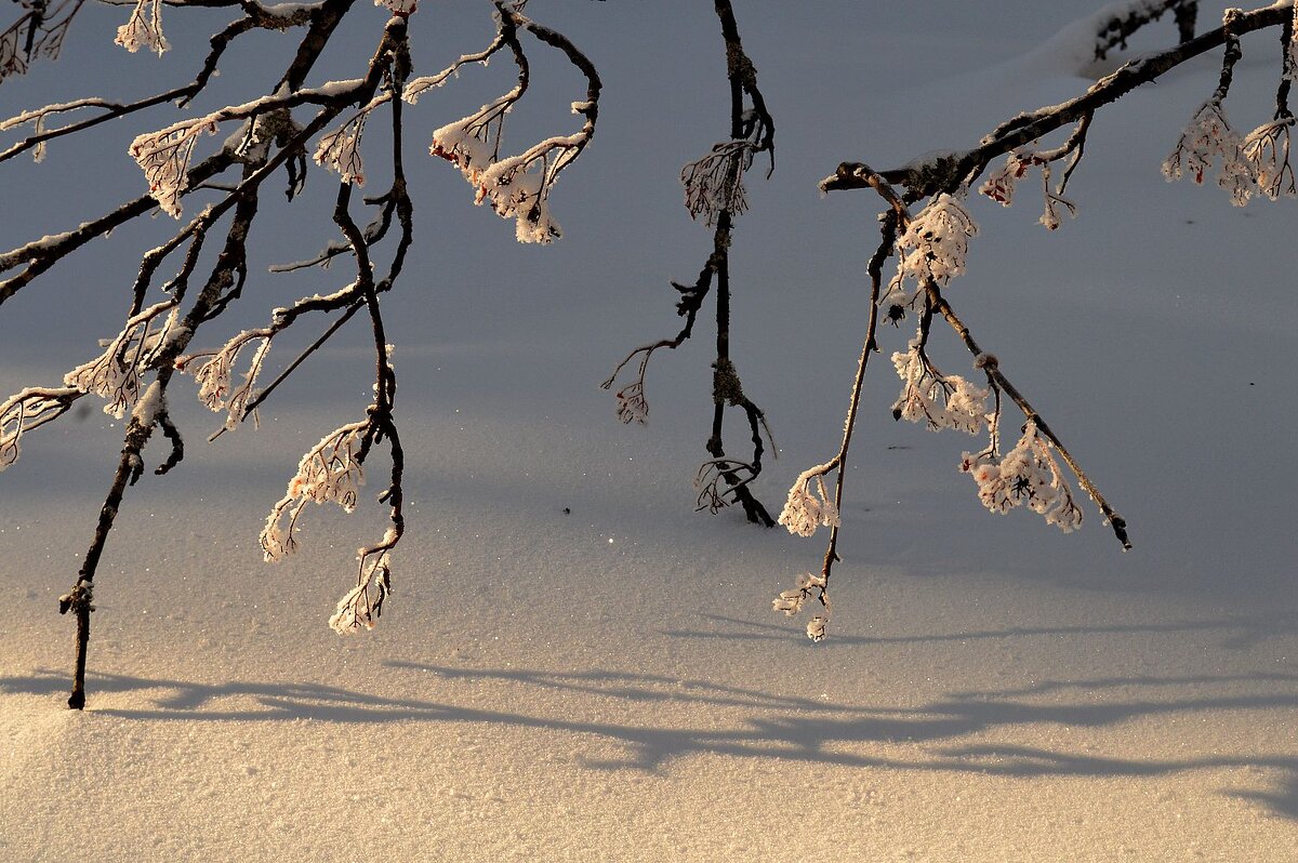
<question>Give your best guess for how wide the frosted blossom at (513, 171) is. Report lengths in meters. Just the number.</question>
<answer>0.090</answer>
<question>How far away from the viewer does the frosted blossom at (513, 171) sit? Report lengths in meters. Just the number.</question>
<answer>1.090</answer>
